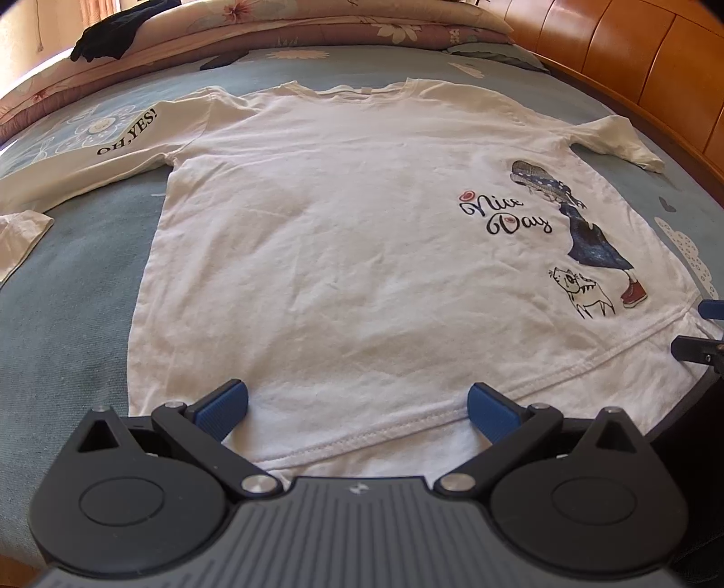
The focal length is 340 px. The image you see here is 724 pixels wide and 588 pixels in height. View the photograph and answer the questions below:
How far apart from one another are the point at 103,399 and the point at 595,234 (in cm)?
38.1

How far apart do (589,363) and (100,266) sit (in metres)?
0.329

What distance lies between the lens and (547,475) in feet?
0.184

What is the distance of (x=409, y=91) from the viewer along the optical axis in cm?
42.5

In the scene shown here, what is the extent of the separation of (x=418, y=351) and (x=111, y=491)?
0.144m

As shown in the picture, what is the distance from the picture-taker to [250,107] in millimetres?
357

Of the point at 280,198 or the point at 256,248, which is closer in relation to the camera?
the point at 256,248

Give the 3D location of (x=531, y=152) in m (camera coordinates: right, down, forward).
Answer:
(0.203, -0.178, 0.328)

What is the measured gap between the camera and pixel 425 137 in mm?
326

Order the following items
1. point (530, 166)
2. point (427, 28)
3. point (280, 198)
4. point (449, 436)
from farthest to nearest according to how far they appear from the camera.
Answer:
point (427, 28) → point (530, 166) → point (280, 198) → point (449, 436)

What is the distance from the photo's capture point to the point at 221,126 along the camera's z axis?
1.030 feet

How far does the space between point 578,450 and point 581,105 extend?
0.939m

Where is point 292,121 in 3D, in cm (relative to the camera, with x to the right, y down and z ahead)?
(-7.4, -20.6, 33.4)

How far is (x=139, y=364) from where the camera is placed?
14.8 centimetres

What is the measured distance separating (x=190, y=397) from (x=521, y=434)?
14.0 cm

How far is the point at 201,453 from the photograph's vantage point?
2.71 inches

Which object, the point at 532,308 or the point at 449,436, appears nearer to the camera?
the point at 449,436

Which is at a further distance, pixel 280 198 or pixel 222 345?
pixel 280 198

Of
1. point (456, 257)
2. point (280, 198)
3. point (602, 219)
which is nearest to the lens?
point (456, 257)

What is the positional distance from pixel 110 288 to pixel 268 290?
4.47 inches

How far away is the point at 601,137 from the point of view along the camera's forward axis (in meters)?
0.374

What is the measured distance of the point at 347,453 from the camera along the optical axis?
0.134m

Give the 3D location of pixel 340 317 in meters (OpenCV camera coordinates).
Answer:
(-0.009, 0.007, 0.175)
